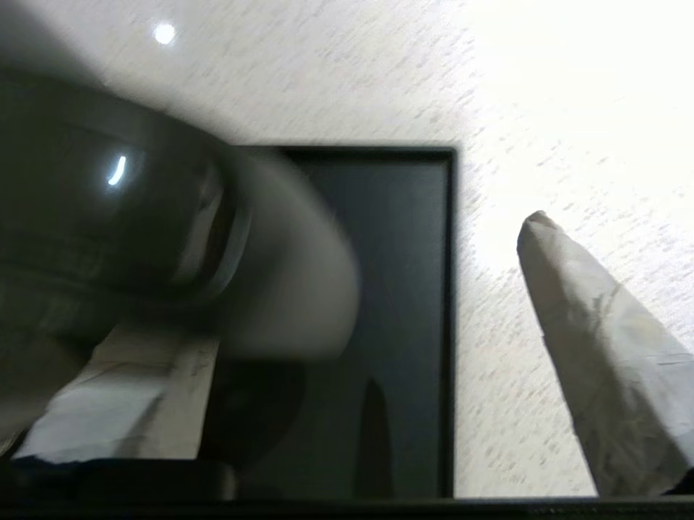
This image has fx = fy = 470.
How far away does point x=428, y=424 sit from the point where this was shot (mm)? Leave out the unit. 252
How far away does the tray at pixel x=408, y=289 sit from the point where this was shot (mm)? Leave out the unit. 269
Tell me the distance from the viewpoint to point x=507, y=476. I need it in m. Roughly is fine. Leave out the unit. 0.24
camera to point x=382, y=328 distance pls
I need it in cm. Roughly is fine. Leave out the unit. 27
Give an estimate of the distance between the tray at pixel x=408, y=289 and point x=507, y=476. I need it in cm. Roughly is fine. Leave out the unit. 11
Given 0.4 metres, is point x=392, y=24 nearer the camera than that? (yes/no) Yes.
